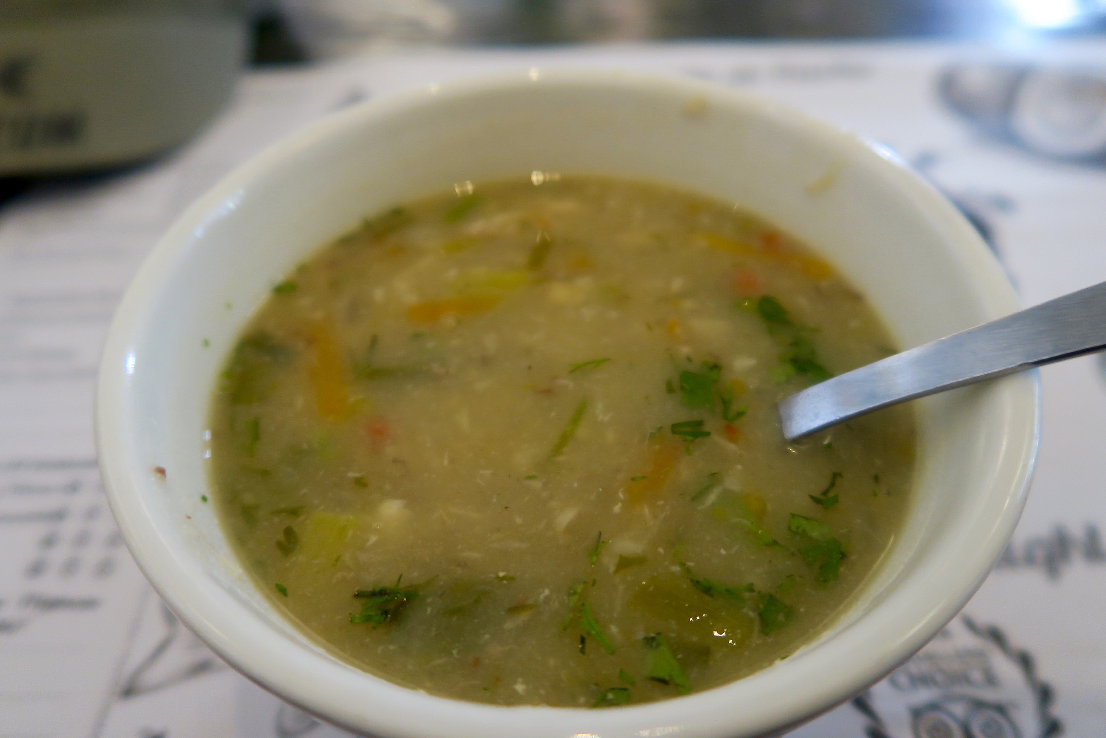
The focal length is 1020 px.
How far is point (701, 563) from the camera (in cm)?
13.1
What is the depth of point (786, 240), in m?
0.171
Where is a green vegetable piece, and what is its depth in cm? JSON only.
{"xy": [717, 587], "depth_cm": 12.8}
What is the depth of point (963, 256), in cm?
13.5
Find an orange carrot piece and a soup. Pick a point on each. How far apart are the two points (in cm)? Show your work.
Orange carrot piece: at (328, 373), depth ~ 15.5 cm
Soup: at (559, 444), depth ~ 14.4 cm
Gap in the image plane ~ 3.6 cm
Depth gap = 15.5 - 14.4 = 1.1 cm
Distance = sqrt(gap in the image plane**2 + depth gap**2) = sqrt(3.6**2 + 1.1**2) = 3.8 cm
